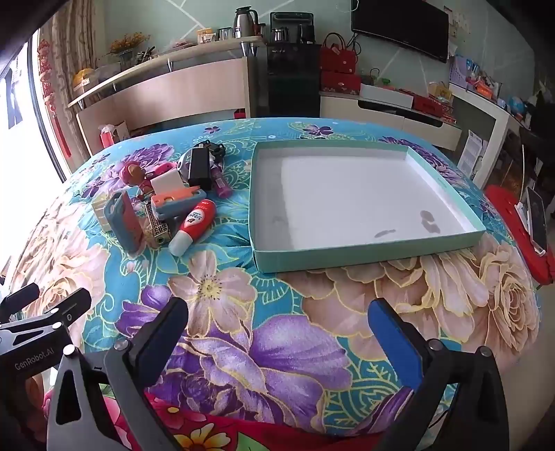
Work out how far the spot at pixel (286, 365) is from the camera's viewpoint. Give it in cm. Tell me briefly.
Approximately 13.5 cm.
Work out how far the spot at pixel (99, 261) is from the camera's viewpoint. Give it in cm. Tell me briefly.
Approximately 19.8 cm.
Work out how far the spot at pixel (218, 141) is from the camera's viewpoint. Give it in cm. Tell me briefly.
Approximately 39.8 cm.
Work out how far the spot at pixel (174, 82) is from the camera's viewpoint. Give it in cm. Tell me briefly.
Approximately 110.1 cm.
Work out how far the spot at pixel (356, 337) is from the camera's viewpoint. Give it in cm. Tell me briefly.
Approximately 14.6 cm.
Work out how far the spot at pixel (177, 137) is from the camera's viewpoint. Give it in cm. Tell me briefly.
Approximately 44.2 cm.
So how far away from us is the spot at pixel (151, 156) in this picture, in cm? Tell me briefly.
Close to 38.9 cm.
